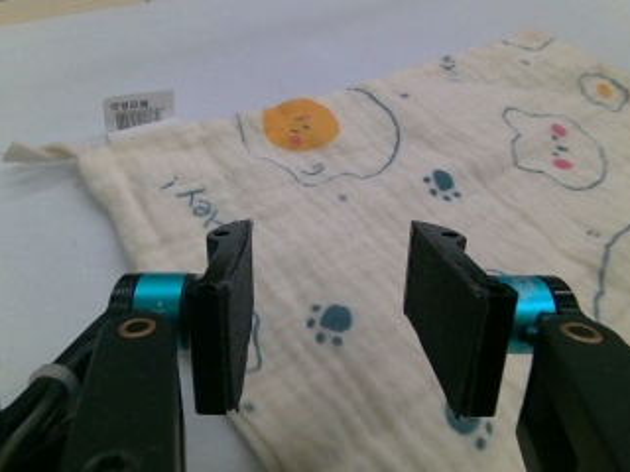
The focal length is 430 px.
1. Need depth of the spot at (323, 412) from the camera. A rough figure will do. Reply in plain English.
Close to 126 millimeters.
2. How far apart are the spot at (554, 417) and the spot at (349, 217) in real space, point to point? A rough figure will do. Reply in plain English.
My estimate is 113 millimeters.
3. Tell me which of the spot at (349, 217) and the spot at (554, 417) is more distant from the lens. Reply in plain English.
The spot at (349, 217) is further.
4. For this image, determine the depth of the spot at (75, 183). A rough figure will do. Reply in plain English.
About 164 millimeters.
